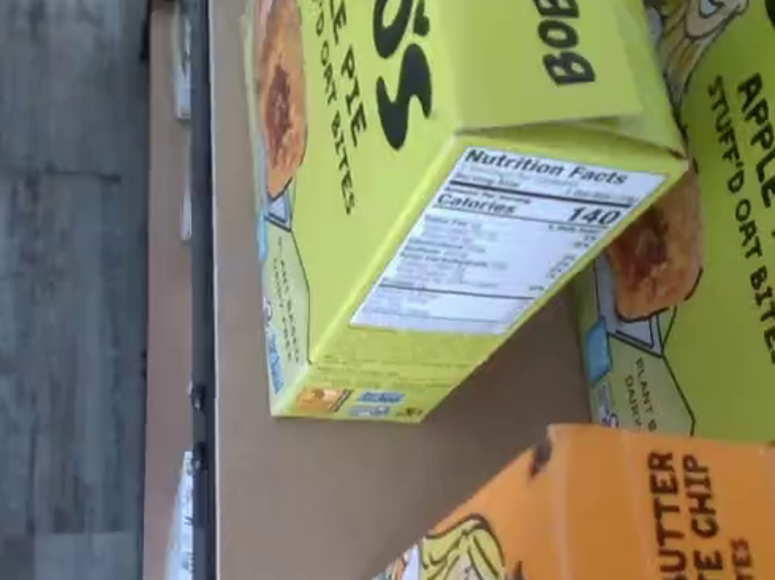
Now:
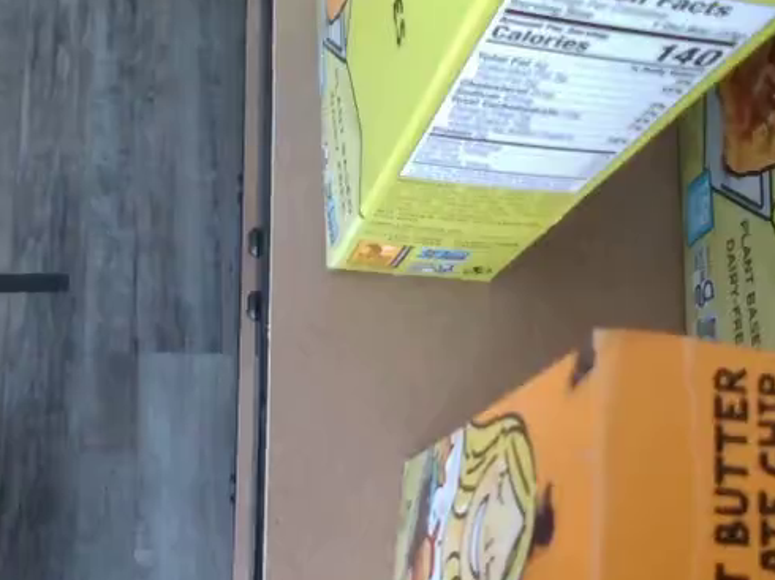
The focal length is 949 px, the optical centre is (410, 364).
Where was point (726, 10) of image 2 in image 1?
[623, 179]
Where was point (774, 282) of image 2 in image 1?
[671, 410]
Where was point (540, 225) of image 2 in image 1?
[468, 365]
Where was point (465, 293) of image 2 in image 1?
[398, 433]
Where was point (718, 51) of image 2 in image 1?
[617, 212]
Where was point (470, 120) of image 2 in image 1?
[414, 273]
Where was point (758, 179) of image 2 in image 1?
[647, 323]
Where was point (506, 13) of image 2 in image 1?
[450, 183]
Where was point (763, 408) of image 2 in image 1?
[689, 483]
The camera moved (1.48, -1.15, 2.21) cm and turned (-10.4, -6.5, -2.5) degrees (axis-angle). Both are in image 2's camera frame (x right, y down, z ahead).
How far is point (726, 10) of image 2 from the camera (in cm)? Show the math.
Same point in image 1: (623, 179)
Lens distortion: small
Corrected for the turn = (623, 179) rotated by (10.4, 6.5, 2.5) degrees = (768, -6)
Parallax in x = 768 − 726 = 42 px
Pixels from centre = 768 − 410 = 358 px
Depth = (focal length × move right − pixels from centre × move ahead) ÷ parallax = (949 × 1.48 − 358 × 2.21) ÷ 42 = (1404.52 − 791.18) ÷ 42 = 613.34 ÷ 42 = 14.6 cm
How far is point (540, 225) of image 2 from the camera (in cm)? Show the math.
Same point in image 1: (468, 365)
Lens distortion: small
Corrected for the turn = (468, 365) rotated by (10.4, 6.5, 2.5) degrees = (583, 195)
Parallax in x = 583 − 540 = 43 px
Pixels from centre = 583 − 410 = 173 px
Depth = (focal length × move right − pixels from centre × move ahead) ÷ parallax = (949 × 1.48 − 173 × 2.21) ÷ 43 = (1404.52 − 382.33) ÷ 43 = 1022.19 ÷ 43 = 23.8 cm
